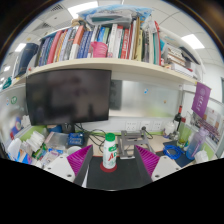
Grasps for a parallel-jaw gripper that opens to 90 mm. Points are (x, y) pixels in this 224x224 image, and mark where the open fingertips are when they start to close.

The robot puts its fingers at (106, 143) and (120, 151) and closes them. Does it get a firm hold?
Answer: No

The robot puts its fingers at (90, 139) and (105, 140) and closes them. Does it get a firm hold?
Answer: No

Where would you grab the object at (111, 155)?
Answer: [[101, 142], [117, 142]]

